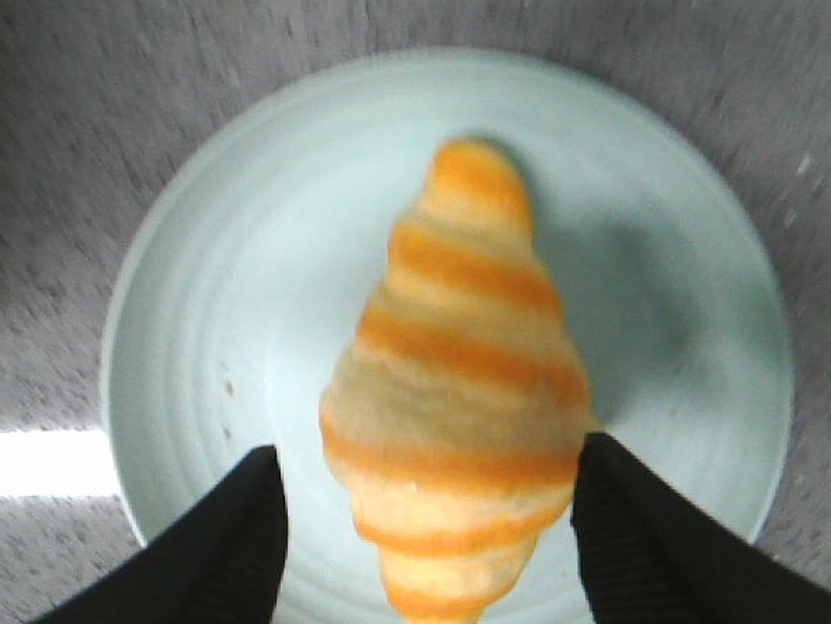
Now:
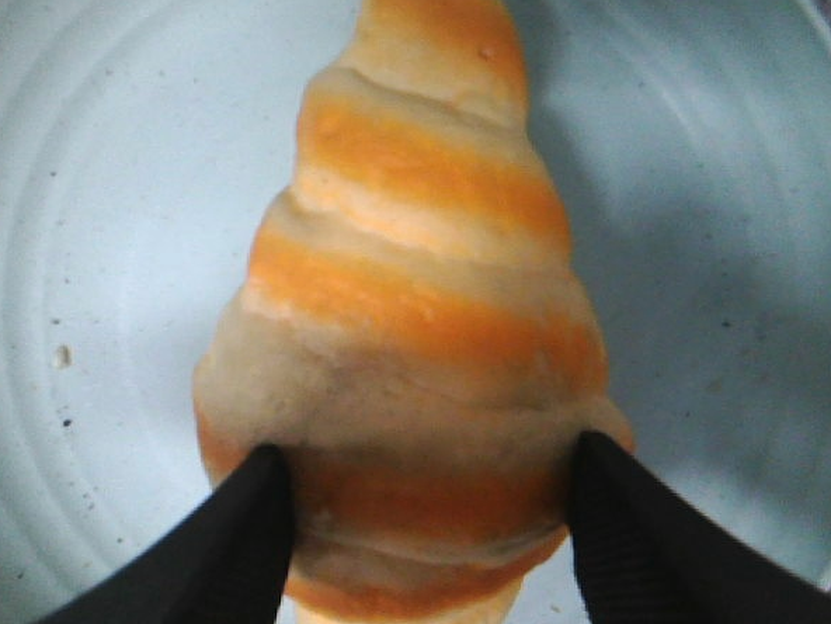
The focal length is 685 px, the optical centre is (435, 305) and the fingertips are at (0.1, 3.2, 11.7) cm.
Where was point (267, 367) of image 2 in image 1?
[373, 390]
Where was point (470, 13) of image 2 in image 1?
[494, 180]
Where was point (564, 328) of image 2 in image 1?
[558, 365]
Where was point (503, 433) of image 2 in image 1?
[515, 431]
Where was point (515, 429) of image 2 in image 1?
[523, 429]
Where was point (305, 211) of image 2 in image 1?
[395, 296]
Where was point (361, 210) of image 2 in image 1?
[430, 295]
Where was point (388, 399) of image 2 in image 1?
[446, 408]
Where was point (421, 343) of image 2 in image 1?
[466, 376]
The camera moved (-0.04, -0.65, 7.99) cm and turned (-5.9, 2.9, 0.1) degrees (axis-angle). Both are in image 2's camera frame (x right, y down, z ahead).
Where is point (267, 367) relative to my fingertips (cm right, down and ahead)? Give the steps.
Match in image 1: (373, 390)
Lens distortion: small
With the camera's turn undone = (373, 390) rotated by (5.9, -2.9, -0.1) degrees = (339, 319)
Parallax in x = 339 − 267 = 72 px
Pixels from centre = 339 − 435 = -96 px
Depth = (focal length × move right − pixels from centre × move ahead) / parallax = (685 × (-0.04) − (-96) × 7.99) / 72 = (-27.4 − (-767.04)) / 72 = 739.64 / 72 = 10.3 cm
Right of the camera = (x − centre x) × depth / focal length = (267 − 435) × 10.3 / 685 = -2.5 cm
Down from the camera = (y − centre y) × depth / focal length = (367 − 305) × 10.3 / 685 = 0.9 cm
Offset = (right, down, depth) − fingertips = (-2.5, 0.9, 10.3) − (0.1, 3.2, 11.7) = (-2.6, -2.3, -1.4) cm
Between the fingers? no
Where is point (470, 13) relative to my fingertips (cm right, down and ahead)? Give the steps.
Match in image 1: (494, 180)
Lens distortion: small
With the camera's turn undone = (494, 180) rotated by (5.9, -2.9, -0.1) degrees = (460, 106)
Parallax in y = 106 − 13 = 93 px
Pixels from centre = 106 − 305 = -199 px
Depth = (focal length × move down − pixels from centre × move ahead) / parallax = (685 × (-0.65) − (-199) × 7.99) / 93 = (-445.25 − (-1590.01)) / 93 = 1144.76 / 93 = 12.3 cm
Right of the camera = (x − centre x) × depth / focal length = (470 − 435) × 12.3 / 685 = 0.6 cm
Down from the camera = (y − centre y) × depth / focal length = (13 − 305) × 12.3 / 685 = -5.2 cm
Offset = (right, down, depth) − fingertips = (0.6, -5.2, 12.3) − (0.1, 3.2, 11.7) = (0.5, -8.4, 0.6) cm
Between the fingers? no
